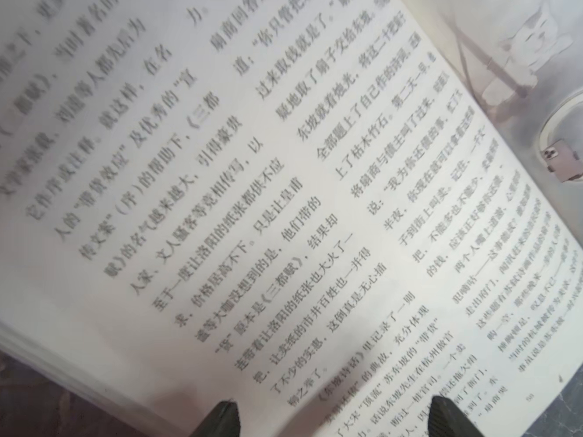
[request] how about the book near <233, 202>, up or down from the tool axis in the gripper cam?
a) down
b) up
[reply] b) up
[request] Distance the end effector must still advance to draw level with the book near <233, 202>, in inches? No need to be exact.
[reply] 1 in
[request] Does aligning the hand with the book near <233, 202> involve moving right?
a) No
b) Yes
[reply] a) No
